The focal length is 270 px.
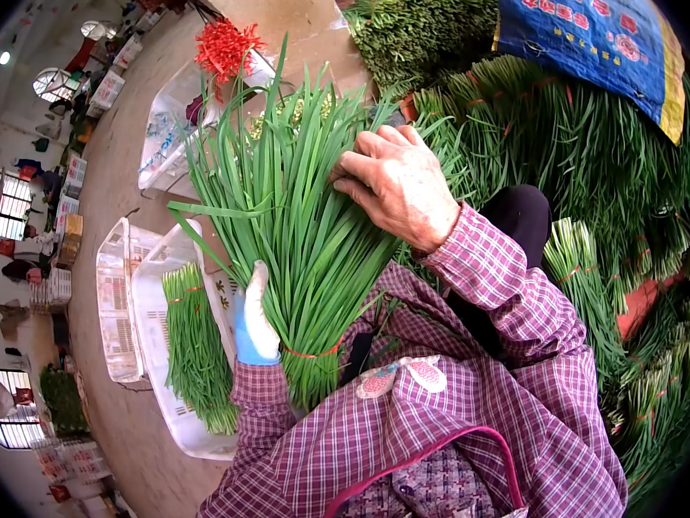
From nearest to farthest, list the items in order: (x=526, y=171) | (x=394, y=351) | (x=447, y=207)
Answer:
1. (x=447, y=207)
2. (x=394, y=351)
3. (x=526, y=171)

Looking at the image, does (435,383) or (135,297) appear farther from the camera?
(135,297)

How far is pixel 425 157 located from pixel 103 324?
1464mm

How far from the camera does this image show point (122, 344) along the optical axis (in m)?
0.905

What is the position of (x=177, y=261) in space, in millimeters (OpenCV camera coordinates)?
(-591, 12, 804)

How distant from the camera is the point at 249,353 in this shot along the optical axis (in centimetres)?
30.3

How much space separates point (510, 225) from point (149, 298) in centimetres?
108.8

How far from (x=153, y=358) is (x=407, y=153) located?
0.969m

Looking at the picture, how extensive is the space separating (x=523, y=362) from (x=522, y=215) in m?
0.215

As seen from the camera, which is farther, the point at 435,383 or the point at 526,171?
the point at 526,171

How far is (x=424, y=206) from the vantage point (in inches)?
8.15

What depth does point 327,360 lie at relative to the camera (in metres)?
0.367

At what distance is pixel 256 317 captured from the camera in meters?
0.303

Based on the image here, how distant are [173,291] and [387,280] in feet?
2.507

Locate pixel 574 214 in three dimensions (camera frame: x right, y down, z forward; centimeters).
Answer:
(59.0, -10.9, 47.8)

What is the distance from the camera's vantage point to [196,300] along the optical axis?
0.785 metres

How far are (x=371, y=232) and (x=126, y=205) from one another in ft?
6.703

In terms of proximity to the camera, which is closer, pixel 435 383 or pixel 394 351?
pixel 435 383

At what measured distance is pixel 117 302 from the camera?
97.9 centimetres

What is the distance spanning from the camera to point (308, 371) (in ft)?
1.152

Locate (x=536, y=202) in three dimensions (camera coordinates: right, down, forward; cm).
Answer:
(29.8, -8.5, 32.3)

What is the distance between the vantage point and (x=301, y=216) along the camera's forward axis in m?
0.284

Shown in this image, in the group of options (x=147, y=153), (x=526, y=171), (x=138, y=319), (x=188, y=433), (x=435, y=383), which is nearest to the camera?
(x=435, y=383)
